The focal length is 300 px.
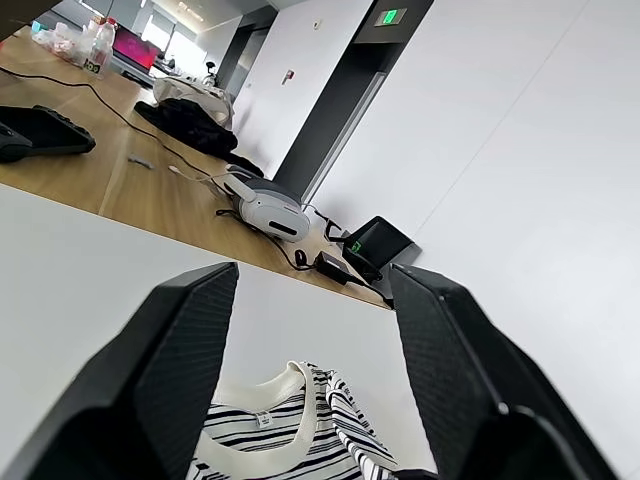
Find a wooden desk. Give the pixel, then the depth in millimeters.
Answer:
[110,170], 528 millimeters

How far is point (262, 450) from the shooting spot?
23.2cm

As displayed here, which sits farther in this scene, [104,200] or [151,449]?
[104,200]

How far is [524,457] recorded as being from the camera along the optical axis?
4.7cm

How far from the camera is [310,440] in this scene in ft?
0.866

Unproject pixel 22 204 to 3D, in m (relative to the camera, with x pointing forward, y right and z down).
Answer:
(0.314, -0.314, -0.054)

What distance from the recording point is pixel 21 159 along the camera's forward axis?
1.270 feet

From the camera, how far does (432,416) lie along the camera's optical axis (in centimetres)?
6.9

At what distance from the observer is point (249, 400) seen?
26.3cm

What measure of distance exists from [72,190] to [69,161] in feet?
0.338

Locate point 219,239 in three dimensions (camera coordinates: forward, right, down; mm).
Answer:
(545, -185, -30)

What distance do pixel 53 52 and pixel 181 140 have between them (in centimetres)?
62.3

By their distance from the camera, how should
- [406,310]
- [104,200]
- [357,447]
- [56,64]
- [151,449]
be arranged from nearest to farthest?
1. [151,449]
2. [406,310]
3. [357,447]
4. [104,200]
5. [56,64]

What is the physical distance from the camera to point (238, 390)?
0.872 ft

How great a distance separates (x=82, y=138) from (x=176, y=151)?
1.297ft

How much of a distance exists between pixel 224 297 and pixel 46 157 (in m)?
0.534

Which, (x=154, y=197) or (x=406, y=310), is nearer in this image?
(x=406, y=310)

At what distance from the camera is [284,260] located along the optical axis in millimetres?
644
